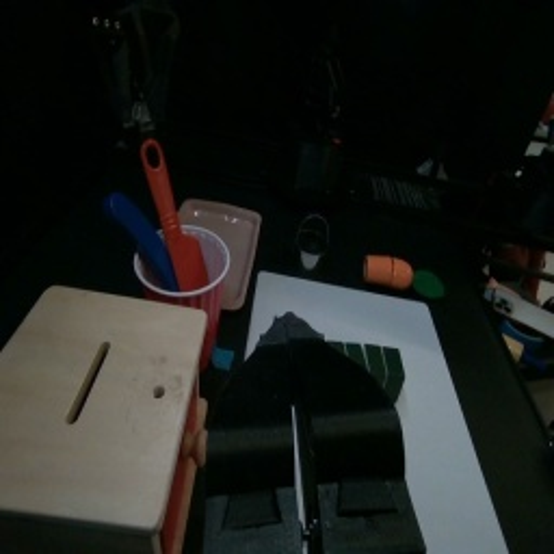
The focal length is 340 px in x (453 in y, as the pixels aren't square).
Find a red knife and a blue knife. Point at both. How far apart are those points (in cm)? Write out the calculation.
Red knife: pixel (161, 200), depth ≈ 39.4 cm
Blue knife: pixel (128, 226), depth ≈ 35.0 cm
Gap across the image ≈ 3.4 cm
Depth gap = 39.4 − 35.0 = 4.4 cm
Total distance = √(gap across the image² + depth gap²) = √(3.4² + 4.4²) = 5.6 cm
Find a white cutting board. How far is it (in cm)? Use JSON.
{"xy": [444, 444], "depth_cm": 40.4}
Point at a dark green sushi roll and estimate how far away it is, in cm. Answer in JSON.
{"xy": [375, 362], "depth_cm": 41.4}
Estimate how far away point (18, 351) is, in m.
0.26
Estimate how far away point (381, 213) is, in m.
0.75
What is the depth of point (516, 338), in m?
0.77
